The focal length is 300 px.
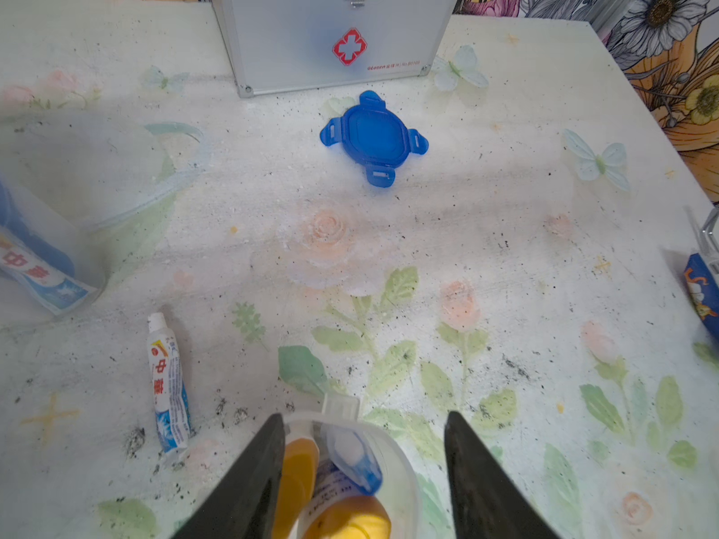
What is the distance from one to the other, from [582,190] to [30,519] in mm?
596

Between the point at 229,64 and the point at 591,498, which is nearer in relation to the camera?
the point at 591,498

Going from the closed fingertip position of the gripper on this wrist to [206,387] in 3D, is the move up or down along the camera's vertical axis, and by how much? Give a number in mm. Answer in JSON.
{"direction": "down", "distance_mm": 38}

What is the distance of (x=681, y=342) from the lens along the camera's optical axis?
13.29 inches

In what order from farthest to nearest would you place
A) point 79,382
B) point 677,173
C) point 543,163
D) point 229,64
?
1. point 677,173
2. point 543,163
3. point 229,64
4. point 79,382

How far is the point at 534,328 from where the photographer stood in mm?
310

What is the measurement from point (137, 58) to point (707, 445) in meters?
0.717

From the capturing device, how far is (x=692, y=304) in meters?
0.360

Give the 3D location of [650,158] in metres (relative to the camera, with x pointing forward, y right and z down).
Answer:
(0.442, 0.442, -0.158)

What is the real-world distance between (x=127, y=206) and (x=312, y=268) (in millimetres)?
174

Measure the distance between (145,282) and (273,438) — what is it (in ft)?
0.779

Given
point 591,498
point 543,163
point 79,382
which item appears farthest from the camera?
point 543,163

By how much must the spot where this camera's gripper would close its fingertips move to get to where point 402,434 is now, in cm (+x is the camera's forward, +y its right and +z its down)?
(15.9, 3.4, 8.1)

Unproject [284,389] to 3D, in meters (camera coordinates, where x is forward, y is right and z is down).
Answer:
(0.251, -0.061, 0.091)

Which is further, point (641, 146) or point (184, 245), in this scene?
point (641, 146)

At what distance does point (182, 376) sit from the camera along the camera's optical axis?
24.3 centimetres

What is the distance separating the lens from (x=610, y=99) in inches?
18.80

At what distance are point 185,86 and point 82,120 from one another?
0.334 feet

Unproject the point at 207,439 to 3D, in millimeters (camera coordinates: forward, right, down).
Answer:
(231, -113, 118)

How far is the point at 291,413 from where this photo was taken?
0.807ft

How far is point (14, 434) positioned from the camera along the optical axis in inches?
8.42

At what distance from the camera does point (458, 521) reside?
0.280 feet

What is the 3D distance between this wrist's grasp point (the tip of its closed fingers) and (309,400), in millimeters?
169

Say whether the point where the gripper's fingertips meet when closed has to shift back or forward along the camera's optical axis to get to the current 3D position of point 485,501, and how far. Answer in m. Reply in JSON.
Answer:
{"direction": "back", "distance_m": 0.031}

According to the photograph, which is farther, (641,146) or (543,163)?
(641,146)

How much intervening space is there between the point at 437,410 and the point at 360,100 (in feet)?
1.115

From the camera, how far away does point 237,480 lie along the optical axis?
2.77 inches
